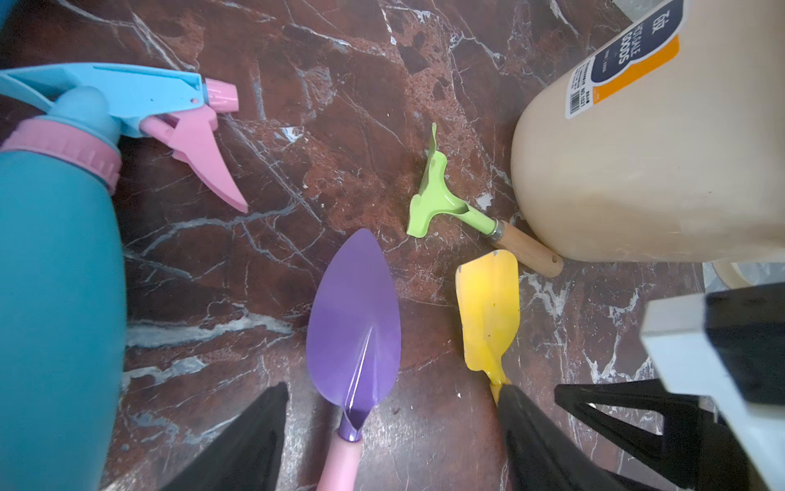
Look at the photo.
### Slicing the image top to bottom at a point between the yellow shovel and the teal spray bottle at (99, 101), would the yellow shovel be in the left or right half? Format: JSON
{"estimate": "right"}

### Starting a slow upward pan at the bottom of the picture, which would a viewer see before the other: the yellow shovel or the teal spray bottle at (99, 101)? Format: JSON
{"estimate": "the yellow shovel"}

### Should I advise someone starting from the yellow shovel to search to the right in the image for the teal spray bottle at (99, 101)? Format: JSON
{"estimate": "no"}

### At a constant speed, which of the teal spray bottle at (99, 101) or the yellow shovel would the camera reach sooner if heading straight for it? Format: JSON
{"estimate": "the teal spray bottle"}

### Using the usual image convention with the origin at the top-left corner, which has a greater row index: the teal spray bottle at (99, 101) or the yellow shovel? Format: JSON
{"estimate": "the yellow shovel"}

